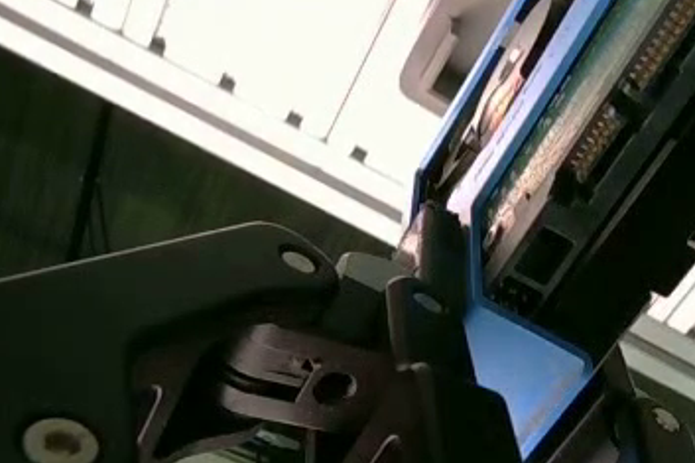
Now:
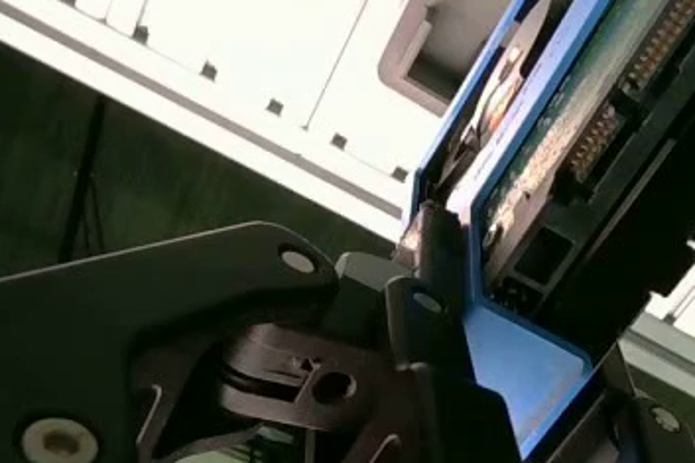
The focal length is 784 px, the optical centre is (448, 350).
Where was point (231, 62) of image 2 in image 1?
[251, 76]
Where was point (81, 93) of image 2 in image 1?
[87, 100]
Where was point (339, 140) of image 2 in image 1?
[359, 153]
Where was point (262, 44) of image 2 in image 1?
[281, 55]
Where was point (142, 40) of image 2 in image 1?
[159, 51]
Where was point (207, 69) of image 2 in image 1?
[225, 81]
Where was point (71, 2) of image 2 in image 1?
[87, 13]
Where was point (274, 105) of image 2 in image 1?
[293, 117]
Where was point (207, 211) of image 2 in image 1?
[213, 216]
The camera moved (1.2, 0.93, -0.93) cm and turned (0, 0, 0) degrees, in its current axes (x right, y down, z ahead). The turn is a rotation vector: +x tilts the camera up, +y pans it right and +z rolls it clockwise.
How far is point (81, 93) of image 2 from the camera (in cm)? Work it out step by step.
Match in image 1: (87, 100)
Lens distortion: small
Without the rotation = (87, 100) rotated by (0, 0, 0) degrees = (87, 100)
Shift in y = 100 - 93 = 7 px, too small to triangulate
Depth ~ 121.3 cm
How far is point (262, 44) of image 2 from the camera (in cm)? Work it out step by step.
Match in image 1: (281, 55)
Lens distortion: small
Without the rotation = (281, 55) rotated by (0, 0, 0) degrees = (281, 55)
Shift in x = 281 - 262 = 19 px
Pixels from centre = 281 - 448 = -167 px
Depth = (focal length * move right - pixels from centre * move ahead) / shift = (784 * 1.2 - (-167) * (-0.93)) / 19 = (940.8 - 155.31) / 19 = 785.49 / 19 = 41.3 cm
